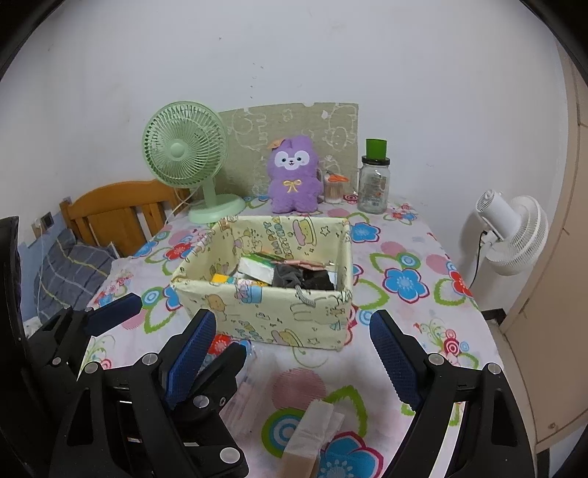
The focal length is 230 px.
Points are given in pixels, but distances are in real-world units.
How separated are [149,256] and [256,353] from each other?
14.48 inches

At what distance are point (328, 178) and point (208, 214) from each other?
32.8cm

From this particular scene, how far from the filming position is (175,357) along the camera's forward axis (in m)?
0.071

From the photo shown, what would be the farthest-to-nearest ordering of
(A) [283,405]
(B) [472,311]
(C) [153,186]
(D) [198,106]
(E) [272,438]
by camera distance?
(C) [153,186], (D) [198,106], (B) [472,311], (A) [283,405], (E) [272,438]

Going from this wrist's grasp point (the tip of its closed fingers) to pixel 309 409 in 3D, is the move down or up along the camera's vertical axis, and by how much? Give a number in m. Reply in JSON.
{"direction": "down", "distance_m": 0.113}

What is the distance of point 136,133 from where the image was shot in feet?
1.949

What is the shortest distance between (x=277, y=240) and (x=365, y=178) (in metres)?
0.309

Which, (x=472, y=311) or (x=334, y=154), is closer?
(x=472, y=311)

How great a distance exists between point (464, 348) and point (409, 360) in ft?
0.818

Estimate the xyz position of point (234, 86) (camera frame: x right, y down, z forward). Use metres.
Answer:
(-0.169, -0.483, 0.515)

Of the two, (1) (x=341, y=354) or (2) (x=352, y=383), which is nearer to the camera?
(2) (x=352, y=383)

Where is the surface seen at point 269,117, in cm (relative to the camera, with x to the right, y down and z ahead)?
(-6.7, -38.6, 56.9)

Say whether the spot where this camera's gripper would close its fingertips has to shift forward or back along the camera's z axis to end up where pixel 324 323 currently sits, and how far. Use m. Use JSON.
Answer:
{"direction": "forward", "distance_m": 0.087}

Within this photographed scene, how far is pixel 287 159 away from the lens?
1.807ft

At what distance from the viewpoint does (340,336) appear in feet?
0.742

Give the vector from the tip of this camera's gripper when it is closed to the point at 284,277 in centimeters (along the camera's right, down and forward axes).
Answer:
(-1.0, -0.7, 13.4)

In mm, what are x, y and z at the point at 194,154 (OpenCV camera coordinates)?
(-214, -214, 432)

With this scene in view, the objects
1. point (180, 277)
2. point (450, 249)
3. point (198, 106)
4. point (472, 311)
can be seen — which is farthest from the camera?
point (450, 249)

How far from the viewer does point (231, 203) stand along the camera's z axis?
0.611 meters

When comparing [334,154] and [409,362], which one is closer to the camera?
[409,362]

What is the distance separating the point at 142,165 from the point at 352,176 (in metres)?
0.744

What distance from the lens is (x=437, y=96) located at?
0.450 metres

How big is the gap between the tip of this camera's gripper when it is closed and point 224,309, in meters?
0.123

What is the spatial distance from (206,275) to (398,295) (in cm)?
28.0

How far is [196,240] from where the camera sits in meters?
0.497

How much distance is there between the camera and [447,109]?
0.464 metres

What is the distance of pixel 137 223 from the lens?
79.6 cm
